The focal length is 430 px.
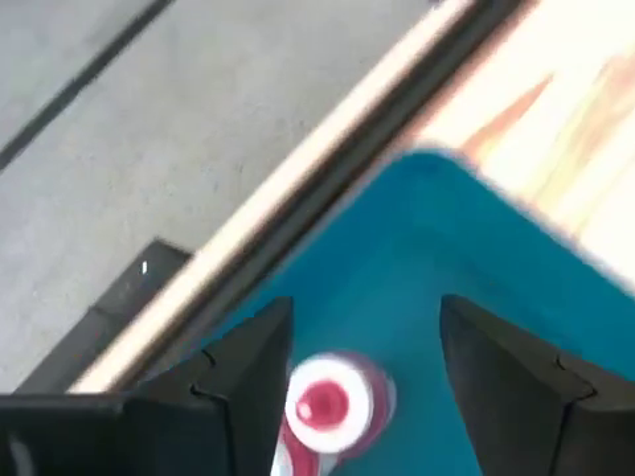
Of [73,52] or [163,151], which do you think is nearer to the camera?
[163,151]

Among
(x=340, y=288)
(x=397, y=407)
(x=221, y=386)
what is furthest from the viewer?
(x=340, y=288)

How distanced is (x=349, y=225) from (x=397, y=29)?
1.274 metres

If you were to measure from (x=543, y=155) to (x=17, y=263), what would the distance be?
1551 millimetres

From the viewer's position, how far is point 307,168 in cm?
25.3

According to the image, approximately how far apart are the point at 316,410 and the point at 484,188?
11.0cm

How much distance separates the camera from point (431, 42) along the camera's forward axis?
263 millimetres

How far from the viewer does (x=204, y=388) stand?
6.2cm

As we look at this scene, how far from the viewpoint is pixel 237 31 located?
1.427 metres

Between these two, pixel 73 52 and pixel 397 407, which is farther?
pixel 73 52

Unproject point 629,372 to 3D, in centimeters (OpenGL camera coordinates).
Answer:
(14.0, -6.0, -18.6)

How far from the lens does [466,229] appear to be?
21.5 cm

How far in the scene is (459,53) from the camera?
26.4 centimetres

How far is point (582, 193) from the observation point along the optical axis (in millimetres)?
228

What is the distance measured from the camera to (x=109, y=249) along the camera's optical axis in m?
1.297

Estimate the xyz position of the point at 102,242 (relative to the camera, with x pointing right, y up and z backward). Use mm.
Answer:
(-647, -14, -1309)

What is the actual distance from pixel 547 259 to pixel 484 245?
4.0 centimetres
